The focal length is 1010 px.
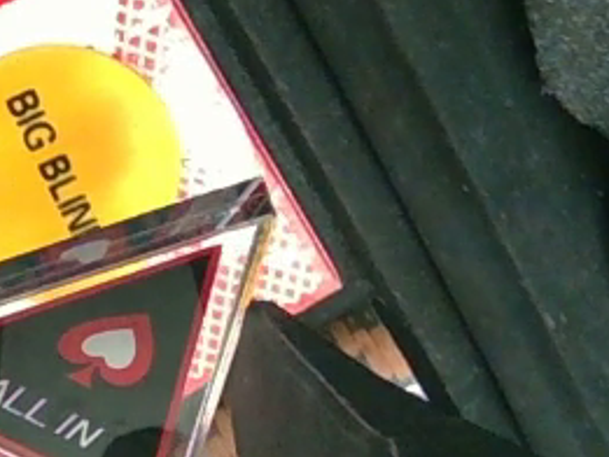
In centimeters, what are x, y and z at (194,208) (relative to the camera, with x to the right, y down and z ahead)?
(-1.6, -0.3, 14.4)

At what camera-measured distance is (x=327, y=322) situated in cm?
22.7

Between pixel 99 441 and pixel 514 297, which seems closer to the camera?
pixel 99 441

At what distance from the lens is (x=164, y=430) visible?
15.7 centimetres

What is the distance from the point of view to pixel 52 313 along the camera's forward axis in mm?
140

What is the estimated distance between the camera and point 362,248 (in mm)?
209

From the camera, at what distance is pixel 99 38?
0.592 ft

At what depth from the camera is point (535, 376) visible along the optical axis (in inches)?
8.23

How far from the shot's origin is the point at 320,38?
0.179m

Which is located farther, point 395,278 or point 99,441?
point 395,278

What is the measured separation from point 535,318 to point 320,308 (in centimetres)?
4.7

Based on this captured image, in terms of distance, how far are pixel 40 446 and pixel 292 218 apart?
76 mm

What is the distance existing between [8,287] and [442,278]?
3.84 inches

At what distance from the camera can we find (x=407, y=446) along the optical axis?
0.307 ft

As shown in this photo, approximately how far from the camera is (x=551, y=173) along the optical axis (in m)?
0.187

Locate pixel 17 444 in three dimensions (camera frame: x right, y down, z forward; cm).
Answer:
(-4.3, 3.3, 15.0)

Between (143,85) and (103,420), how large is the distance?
0.064 meters

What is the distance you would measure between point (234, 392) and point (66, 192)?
0.062 metres

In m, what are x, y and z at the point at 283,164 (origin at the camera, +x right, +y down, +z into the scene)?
(-0.005, -0.013, 0.208)
